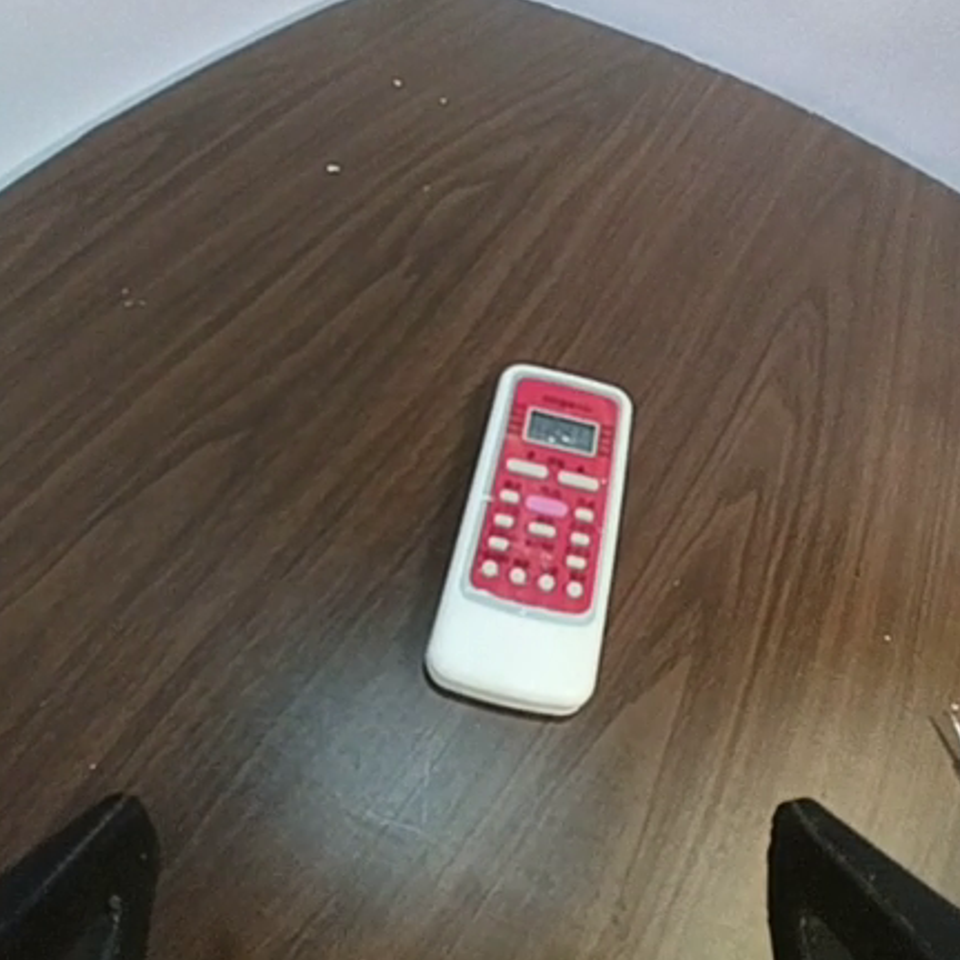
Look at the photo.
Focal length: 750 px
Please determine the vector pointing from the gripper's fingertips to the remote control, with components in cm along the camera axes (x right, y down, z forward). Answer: 2.0, -0.2, 13.9
